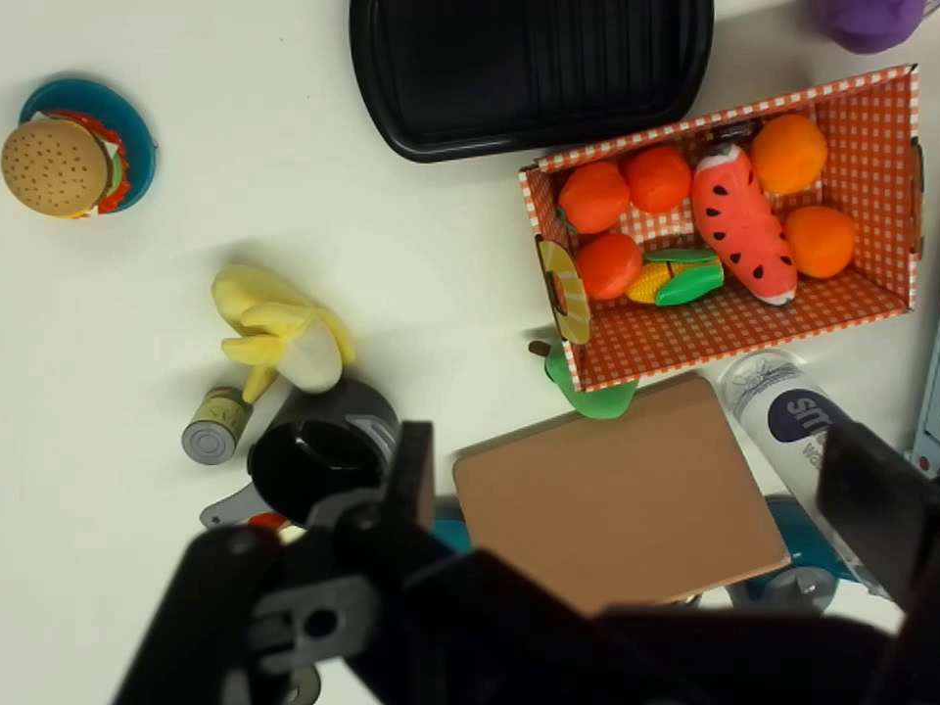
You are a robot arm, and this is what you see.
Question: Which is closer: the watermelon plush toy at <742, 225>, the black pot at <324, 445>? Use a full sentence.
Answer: Between the watermelon plush toy at <742, 225> and the black pot at <324, 445>, the one more in the foreground is the watermelon plush toy.

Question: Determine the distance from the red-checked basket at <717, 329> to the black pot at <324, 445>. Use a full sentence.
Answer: A straight line from the red-checked basket at <717, 329> to the black pot at <324, 445> would be 35.7 centimetres long.

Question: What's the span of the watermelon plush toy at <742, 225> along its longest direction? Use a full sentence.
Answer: Measured end to end, the watermelon plush toy at <742, 225> is approximately 13.5 centimetres.

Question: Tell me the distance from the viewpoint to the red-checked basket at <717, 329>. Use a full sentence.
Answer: In camera coordinates, the red-checked basket at <717, 329> has a depth of 56.9 centimetres.

